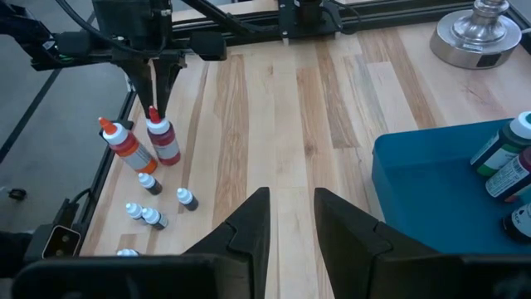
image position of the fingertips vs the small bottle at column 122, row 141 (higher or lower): Lower
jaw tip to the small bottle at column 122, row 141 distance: 32.4 centimetres
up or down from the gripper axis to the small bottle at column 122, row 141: Down
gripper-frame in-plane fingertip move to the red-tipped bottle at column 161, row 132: Left by 15.0 centimetres and down by 4.6 centimetres
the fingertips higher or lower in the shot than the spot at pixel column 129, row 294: Higher
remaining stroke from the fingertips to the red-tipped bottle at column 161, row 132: 24.7 centimetres
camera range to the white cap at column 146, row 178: 37.4 centimetres
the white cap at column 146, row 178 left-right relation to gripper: Left
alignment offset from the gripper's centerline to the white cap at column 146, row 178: Left by 17.8 centimetres and down by 11.2 centimetres
